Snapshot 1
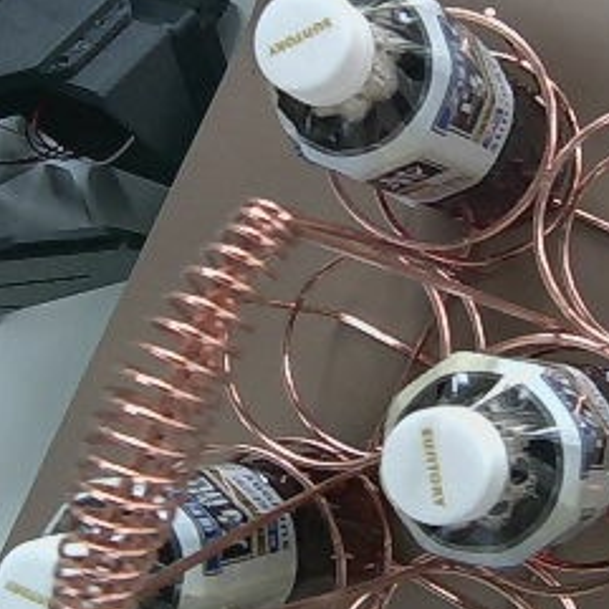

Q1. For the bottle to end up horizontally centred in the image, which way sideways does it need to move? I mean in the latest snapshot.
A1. Left

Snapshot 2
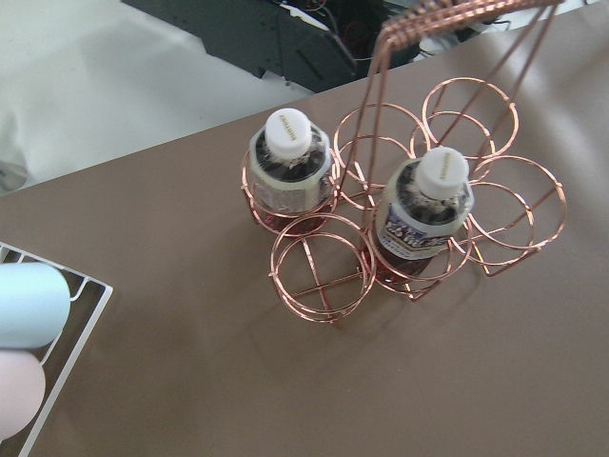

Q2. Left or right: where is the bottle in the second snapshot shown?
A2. Right

